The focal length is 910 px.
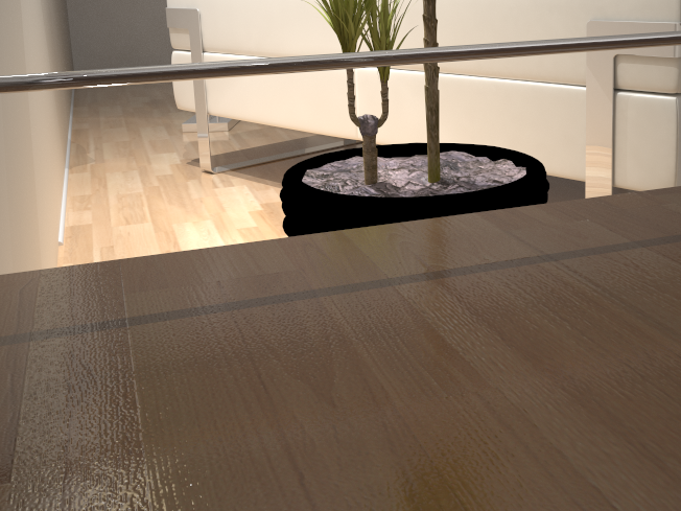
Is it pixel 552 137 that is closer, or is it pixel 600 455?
pixel 600 455

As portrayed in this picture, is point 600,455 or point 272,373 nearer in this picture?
point 600,455

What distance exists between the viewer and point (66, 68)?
164 inches

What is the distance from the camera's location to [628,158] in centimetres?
168

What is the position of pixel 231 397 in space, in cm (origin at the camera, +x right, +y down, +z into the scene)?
(-4, 6, 40)

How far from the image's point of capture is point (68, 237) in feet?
7.43

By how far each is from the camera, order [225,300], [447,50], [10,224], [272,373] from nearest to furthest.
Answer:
[272,373]
[225,300]
[447,50]
[10,224]

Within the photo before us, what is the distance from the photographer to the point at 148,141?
11.2 feet

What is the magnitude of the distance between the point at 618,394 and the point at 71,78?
1.09ft

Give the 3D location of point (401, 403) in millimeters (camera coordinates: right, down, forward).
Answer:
(25, 60, 380)

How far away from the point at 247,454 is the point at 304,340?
0.10 metres

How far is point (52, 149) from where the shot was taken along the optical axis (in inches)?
92.3

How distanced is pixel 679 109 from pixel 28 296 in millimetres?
1335

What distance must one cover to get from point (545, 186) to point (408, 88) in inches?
35.9

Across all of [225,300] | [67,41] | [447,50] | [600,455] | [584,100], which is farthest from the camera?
[67,41]

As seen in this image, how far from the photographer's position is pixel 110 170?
2.96 metres

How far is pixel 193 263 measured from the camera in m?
0.57

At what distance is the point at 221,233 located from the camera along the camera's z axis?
223 centimetres

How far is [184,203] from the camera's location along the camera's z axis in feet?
8.27

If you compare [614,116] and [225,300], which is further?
[614,116]

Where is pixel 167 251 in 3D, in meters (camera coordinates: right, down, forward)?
(-0.39, -0.01, 2.11)

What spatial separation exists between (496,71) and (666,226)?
52.9 inches

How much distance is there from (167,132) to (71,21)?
2.49m
